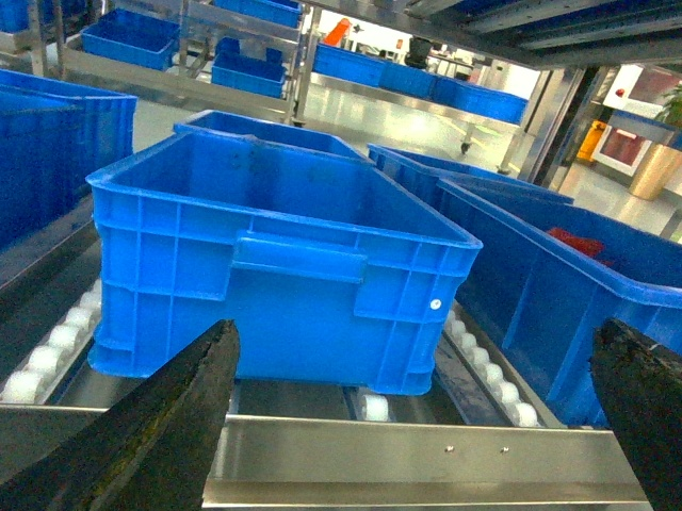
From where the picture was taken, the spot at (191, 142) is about 66.6 cm away.
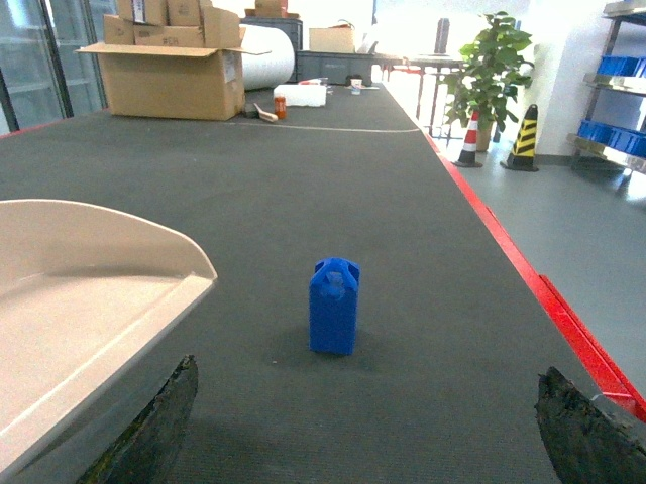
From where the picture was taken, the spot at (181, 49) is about 137.6 cm away.
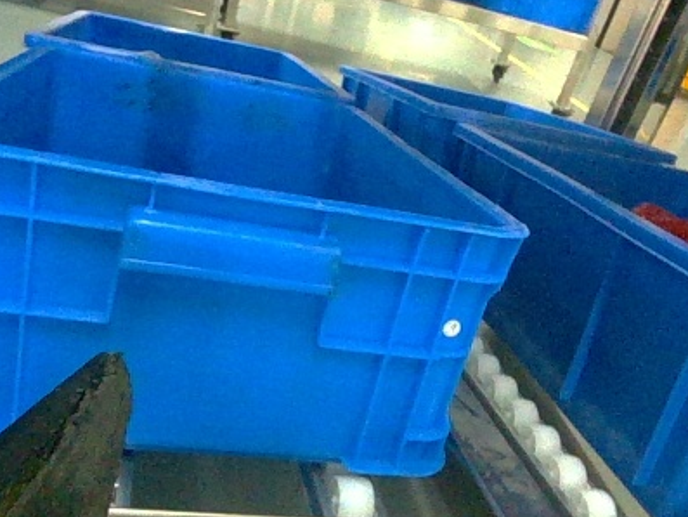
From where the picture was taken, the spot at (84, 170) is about 30.9 cm away.
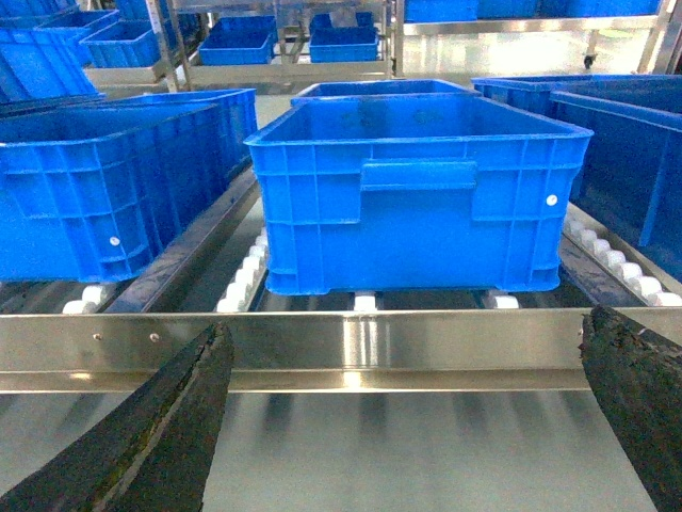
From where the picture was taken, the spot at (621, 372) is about 8.2 cm away.
